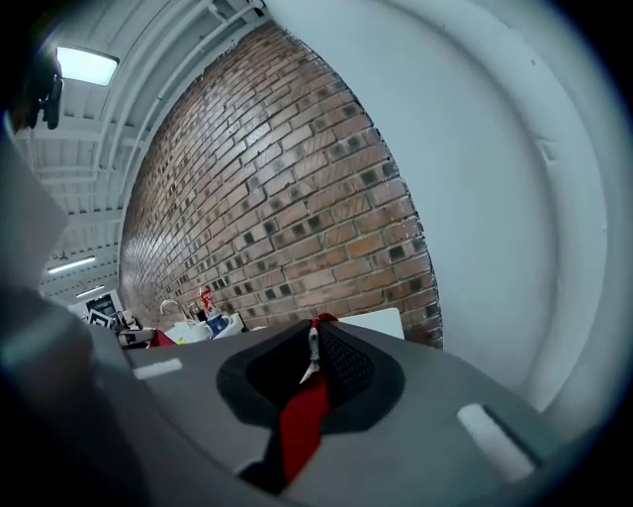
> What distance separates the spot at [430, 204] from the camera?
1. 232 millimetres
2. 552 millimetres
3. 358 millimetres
3.
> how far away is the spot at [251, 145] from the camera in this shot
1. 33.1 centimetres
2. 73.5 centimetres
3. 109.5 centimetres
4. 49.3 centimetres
4.
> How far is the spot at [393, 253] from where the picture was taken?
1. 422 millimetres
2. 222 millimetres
1.
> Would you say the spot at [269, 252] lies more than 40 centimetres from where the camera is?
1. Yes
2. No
1.
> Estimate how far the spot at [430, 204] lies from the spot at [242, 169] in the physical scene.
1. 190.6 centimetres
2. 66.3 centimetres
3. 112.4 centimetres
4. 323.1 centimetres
2.
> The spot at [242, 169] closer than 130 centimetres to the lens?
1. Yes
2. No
1.
